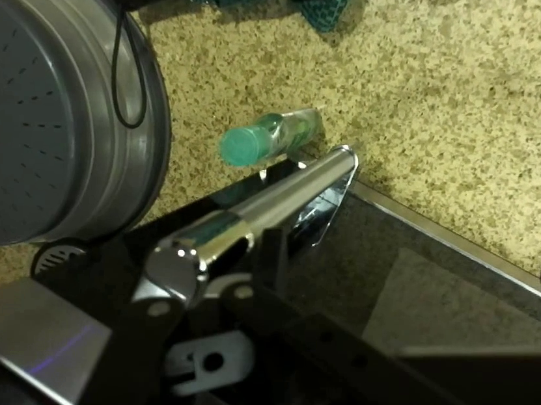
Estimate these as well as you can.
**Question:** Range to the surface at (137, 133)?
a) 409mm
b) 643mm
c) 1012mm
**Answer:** a)

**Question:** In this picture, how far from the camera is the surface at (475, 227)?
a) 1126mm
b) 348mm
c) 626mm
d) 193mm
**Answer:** b)

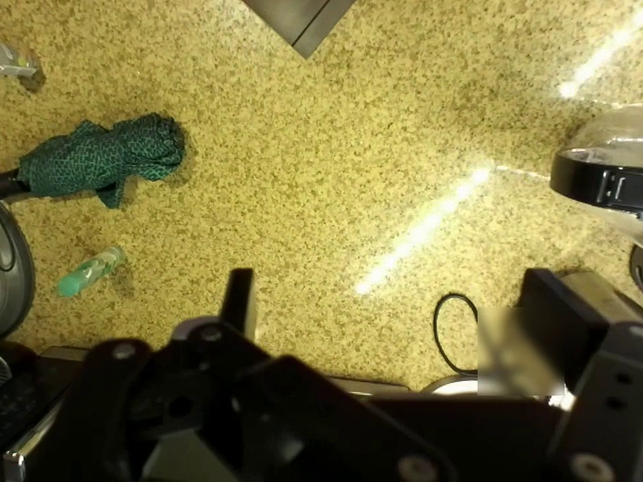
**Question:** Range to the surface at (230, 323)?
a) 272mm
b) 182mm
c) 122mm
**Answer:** c)

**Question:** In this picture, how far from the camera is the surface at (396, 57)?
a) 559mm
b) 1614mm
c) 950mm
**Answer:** a)

